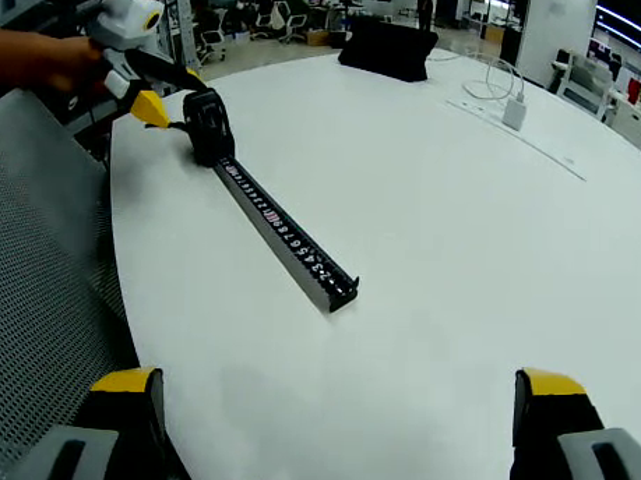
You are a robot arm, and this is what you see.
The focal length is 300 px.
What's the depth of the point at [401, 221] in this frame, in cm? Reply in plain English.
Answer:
About 26.9 centimeters from the camera.
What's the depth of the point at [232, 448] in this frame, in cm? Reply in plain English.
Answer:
About 14.1 centimeters from the camera.
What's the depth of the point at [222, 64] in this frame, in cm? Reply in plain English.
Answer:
About 336.1 centimeters from the camera.
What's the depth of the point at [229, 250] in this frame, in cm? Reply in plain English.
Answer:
About 24.9 centimeters from the camera.
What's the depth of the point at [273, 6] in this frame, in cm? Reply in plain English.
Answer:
About 384.4 centimeters from the camera.
